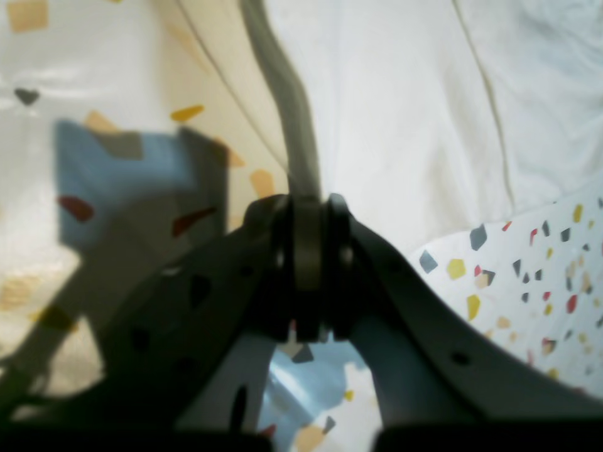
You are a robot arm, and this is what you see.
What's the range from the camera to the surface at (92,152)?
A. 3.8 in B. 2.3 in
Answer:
A
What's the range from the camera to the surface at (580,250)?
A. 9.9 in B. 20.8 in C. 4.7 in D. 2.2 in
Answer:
A
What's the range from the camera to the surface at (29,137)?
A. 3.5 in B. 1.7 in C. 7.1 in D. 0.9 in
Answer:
A
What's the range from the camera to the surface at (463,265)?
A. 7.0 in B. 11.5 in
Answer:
A
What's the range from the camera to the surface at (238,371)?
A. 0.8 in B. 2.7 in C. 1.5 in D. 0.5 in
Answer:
B
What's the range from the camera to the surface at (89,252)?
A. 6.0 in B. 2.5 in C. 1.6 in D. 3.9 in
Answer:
D
